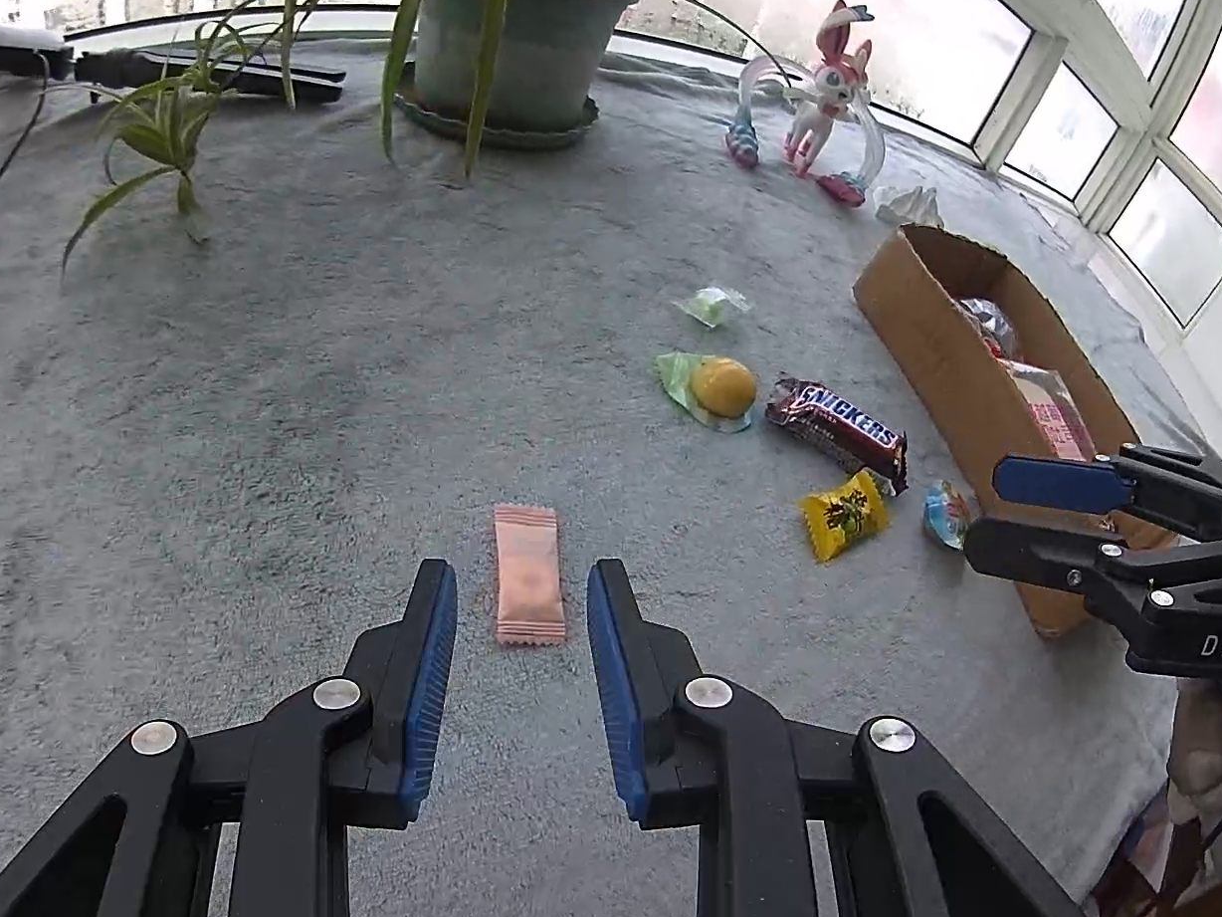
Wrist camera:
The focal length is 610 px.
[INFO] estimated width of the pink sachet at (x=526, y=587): 0.021 meters
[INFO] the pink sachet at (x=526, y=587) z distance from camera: 0.191 meters
